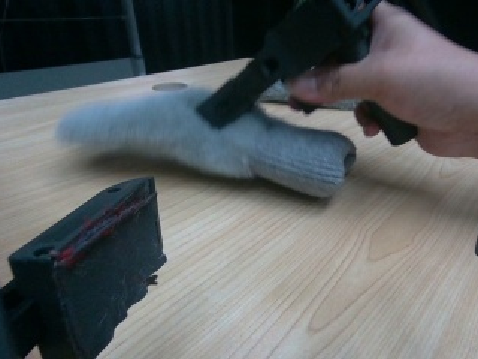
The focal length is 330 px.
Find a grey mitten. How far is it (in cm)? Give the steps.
Location: (153, 124)
Opposite edges: (88, 105), (351, 163)
Size in the image = sqrt((351 - 88)**2 + (163 - 105)**2) = 269 px
Real size ~ 20.5 cm
Depth = focal length * real size / size in the image = 330 * 20.5 / 269 = 25.1 cm
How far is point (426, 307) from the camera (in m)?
0.161
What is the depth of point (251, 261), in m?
0.183
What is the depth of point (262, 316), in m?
0.152
